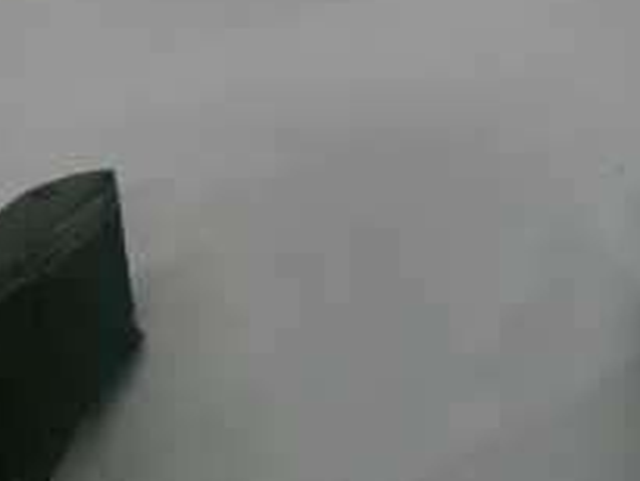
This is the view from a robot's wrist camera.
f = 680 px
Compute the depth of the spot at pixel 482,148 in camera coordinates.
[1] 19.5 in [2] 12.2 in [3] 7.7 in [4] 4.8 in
4
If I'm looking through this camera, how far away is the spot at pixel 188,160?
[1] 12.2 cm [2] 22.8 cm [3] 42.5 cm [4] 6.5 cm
1
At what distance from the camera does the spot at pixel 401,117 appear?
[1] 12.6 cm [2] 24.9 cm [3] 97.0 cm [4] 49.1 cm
1
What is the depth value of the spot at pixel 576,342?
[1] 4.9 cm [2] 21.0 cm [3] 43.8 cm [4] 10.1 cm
4
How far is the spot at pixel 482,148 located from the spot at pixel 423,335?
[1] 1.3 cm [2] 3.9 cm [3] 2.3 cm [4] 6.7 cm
2
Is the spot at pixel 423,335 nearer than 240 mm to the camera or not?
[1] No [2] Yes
2
